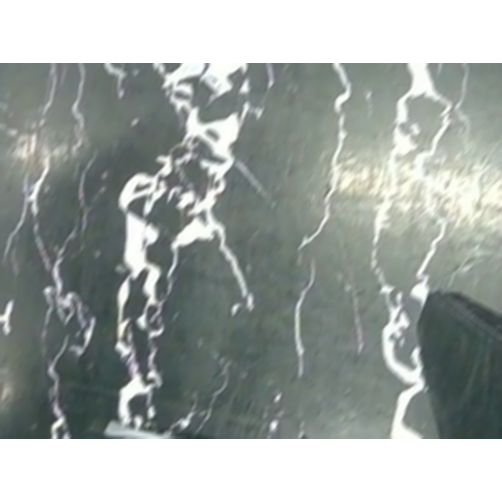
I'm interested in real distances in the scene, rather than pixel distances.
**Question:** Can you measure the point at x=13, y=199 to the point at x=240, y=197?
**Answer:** ~12.7 centimeters

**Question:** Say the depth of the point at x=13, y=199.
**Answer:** ~42.0 centimeters

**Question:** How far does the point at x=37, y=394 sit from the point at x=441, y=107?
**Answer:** ~24.9 centimeters

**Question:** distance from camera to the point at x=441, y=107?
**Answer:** ~36.7 centimeters

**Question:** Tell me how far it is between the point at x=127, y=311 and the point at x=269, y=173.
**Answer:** ~10.0 centimeters

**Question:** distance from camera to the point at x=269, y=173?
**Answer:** ~38.6 centimeters

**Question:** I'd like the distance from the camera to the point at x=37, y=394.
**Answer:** ~41.0 centimeters

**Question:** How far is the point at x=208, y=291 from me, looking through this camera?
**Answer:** ~39.0 centimeters

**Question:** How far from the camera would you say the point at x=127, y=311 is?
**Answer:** ~40.0 centimeters

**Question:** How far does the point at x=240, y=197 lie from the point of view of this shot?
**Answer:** ~38.9 centimeters

